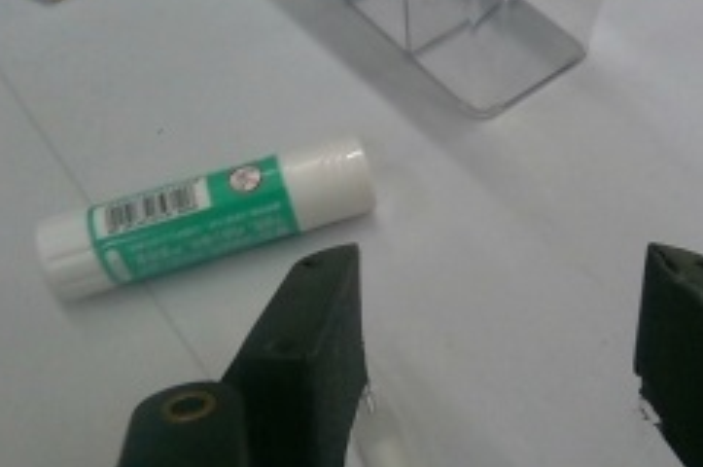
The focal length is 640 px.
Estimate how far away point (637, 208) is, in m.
0.214
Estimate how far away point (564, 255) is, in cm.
20.4
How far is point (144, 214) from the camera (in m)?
0.181
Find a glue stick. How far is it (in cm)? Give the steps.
Location: (147, 234)
Opposite edges: (41, 264), (367, 171)
Size in pixels = √((367 − 41)² + (264 − 171)²) = 339 px
Actual size ≈ 9.6 cm
Distance from the camera = focal length × actual size / size in pixels = 640 × 9.6 / 339 = 18.1 cm
